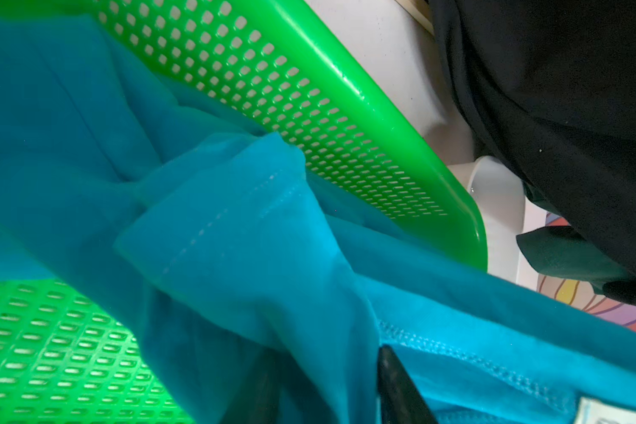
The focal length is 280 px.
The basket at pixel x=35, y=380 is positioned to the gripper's left.
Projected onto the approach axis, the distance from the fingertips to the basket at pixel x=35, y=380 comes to 3 cm.
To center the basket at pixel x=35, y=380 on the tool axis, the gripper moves 15 cm left and 6 cm down.
